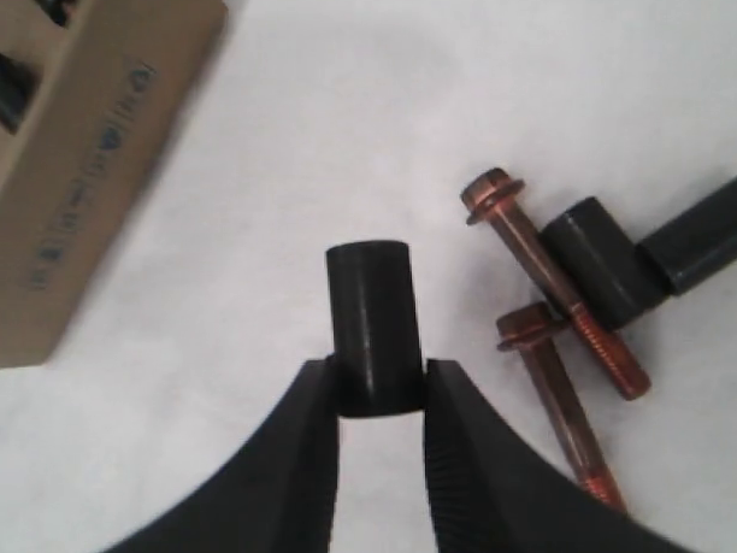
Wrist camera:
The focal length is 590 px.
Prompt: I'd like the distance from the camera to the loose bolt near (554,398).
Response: Approximately 6.7 in.

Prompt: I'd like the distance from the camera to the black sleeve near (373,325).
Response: Approximately 4.5 in.

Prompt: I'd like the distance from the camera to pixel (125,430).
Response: Approximately 8.7 in.

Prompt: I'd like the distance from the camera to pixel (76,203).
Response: Approximately 7.5 in.

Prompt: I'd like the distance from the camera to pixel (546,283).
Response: Approximately 6.7 in.

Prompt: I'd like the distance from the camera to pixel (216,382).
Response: Approximately 8.3 in.

